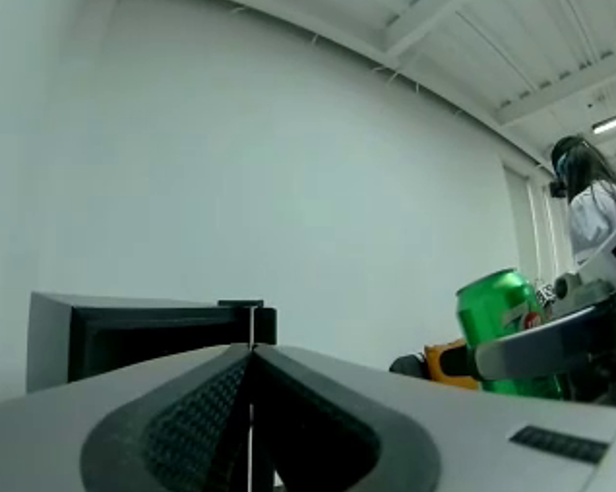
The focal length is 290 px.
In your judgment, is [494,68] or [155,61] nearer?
[155,61]

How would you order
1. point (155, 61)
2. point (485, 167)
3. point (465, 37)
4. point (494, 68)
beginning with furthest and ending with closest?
point (485, 167) > point (494, 68) > point (465, 37) > point (155, 61)

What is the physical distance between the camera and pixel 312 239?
1542 millimetres

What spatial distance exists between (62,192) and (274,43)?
1499mm

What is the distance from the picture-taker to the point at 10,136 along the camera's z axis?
1.929 ft

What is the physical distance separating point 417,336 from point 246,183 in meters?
1.455

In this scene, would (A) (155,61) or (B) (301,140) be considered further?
(B) (301,140)

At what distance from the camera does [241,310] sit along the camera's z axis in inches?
24.16

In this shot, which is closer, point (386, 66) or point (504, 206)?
point (386, 66)

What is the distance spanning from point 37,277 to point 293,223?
116.9 centimetres

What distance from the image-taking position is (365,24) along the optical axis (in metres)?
1.792

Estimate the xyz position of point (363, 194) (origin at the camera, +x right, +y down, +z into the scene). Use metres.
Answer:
(0.341, -0.305, 1.778)

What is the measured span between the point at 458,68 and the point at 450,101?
1.019ft

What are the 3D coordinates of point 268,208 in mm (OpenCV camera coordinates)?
(-192, -184, 1414)

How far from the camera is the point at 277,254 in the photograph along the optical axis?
142.0 centimetres

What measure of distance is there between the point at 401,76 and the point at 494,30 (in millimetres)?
856

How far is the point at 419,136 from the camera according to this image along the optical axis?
2.207 meters

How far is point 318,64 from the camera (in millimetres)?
1728

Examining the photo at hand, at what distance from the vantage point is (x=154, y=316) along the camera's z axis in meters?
0.440

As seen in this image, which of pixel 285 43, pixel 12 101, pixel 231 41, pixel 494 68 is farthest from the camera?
pixel 494 68

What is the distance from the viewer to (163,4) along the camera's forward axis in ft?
3.814

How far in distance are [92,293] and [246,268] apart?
0.673 m

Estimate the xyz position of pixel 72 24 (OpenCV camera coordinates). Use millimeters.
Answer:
(-1068, -1023, 825)
